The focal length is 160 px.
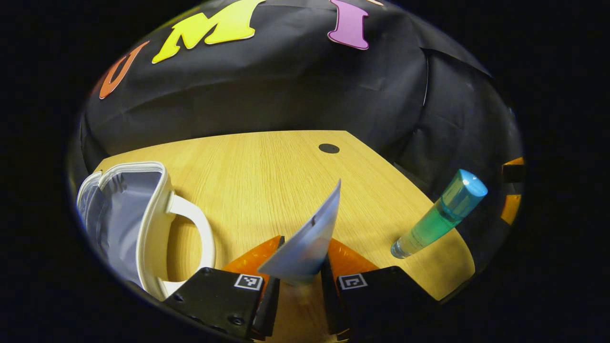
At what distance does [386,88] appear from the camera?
390 millimetres

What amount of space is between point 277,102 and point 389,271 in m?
0.443

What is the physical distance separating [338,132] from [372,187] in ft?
0.944

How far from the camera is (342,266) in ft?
0.274

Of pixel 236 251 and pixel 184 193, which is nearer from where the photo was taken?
pixel 236 251

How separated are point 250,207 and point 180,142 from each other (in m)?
0.371

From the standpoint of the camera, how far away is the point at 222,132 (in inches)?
15.13

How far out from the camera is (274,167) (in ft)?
0.898

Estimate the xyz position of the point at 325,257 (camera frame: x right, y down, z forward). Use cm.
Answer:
(1.6, 7.2, 9.7)

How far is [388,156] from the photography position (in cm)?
58.0

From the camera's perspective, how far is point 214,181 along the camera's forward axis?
22.5 cm

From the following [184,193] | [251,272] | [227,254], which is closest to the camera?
[251,272]

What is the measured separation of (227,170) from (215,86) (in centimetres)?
26.8

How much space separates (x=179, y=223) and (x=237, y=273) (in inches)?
6.08

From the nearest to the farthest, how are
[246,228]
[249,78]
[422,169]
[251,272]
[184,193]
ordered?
[251,272]
[246,228]
[184,193]
[249,78]
[422,169]

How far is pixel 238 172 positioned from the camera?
9.88 inches

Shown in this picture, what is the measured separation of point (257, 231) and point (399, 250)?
0.562 ft

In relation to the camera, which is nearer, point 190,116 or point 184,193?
point 184,193

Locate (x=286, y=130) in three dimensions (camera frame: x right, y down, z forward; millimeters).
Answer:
(-55, -152, 449)

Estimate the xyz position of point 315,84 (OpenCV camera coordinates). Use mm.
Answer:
(31, -286, 360)

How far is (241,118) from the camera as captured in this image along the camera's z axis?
37.5 centimetres

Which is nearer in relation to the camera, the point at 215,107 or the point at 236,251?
the point at 236,251

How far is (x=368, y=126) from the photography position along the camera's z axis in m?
0.478
